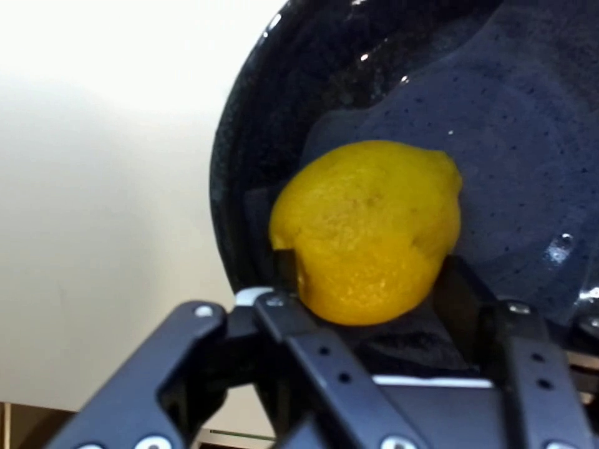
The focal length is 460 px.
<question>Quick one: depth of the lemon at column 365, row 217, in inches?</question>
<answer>5.9in</answer>
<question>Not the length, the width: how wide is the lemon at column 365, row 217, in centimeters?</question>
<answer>6.7cm</answer>
